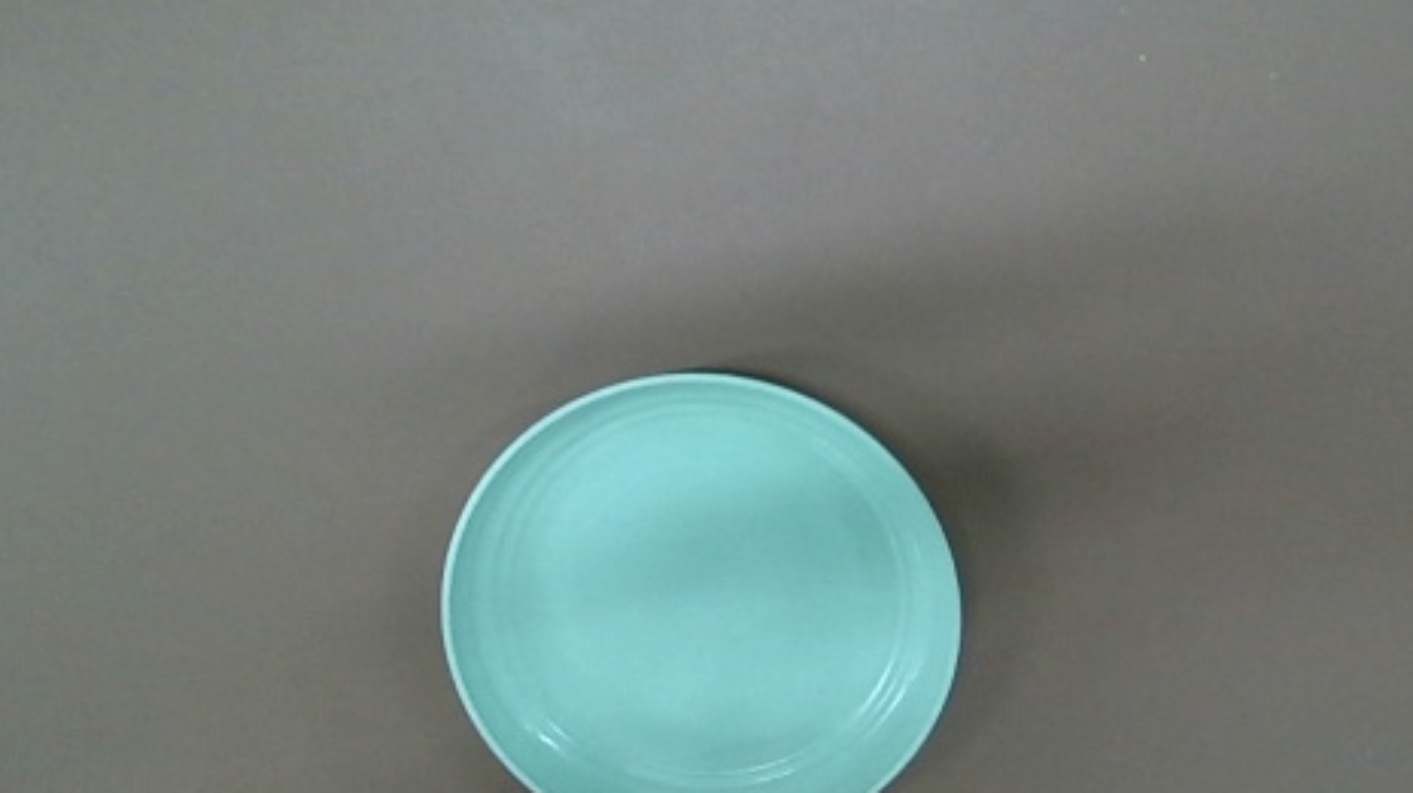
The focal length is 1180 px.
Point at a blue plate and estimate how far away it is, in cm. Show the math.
Position in the image: (703, 609)
Endpoints: (445, 612), (958, 612)
Apparent size = 958 - 445 = 513 px
True size: about 19.6 cm
Depth = focal length * true size / apparent size = 1180 * 19.6 / 513 = 45.1 cm
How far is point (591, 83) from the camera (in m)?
0.423
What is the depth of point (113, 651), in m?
0.473
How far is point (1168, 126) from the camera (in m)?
0.431
